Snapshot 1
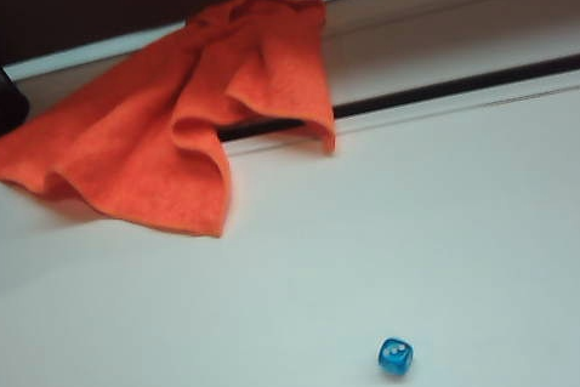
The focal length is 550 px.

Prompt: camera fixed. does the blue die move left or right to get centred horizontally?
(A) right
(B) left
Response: (B) left

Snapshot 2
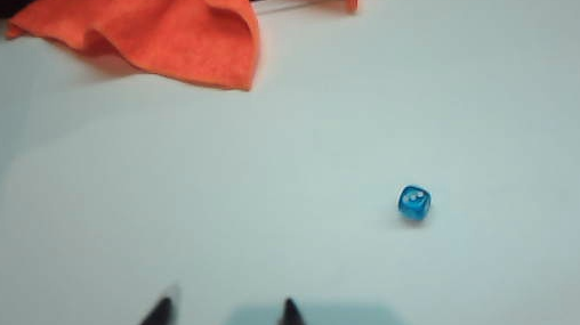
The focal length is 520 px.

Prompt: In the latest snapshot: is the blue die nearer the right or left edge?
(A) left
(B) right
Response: (B) right

